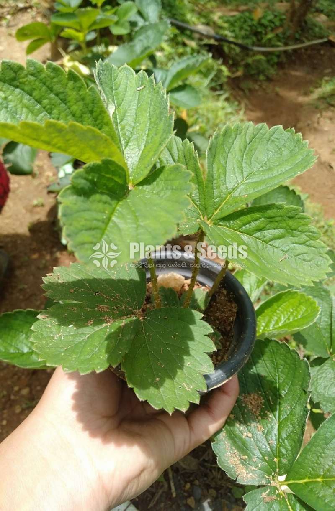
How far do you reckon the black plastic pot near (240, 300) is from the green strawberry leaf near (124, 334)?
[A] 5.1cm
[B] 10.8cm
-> B
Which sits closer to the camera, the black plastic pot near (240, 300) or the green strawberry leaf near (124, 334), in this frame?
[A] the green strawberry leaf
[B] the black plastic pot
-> A
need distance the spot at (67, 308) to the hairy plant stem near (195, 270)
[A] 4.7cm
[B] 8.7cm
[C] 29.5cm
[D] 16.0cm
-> B
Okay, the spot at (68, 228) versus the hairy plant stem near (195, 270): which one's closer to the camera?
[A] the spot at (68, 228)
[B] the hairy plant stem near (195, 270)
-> A
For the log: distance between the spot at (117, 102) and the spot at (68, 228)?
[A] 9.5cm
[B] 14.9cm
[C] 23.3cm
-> A
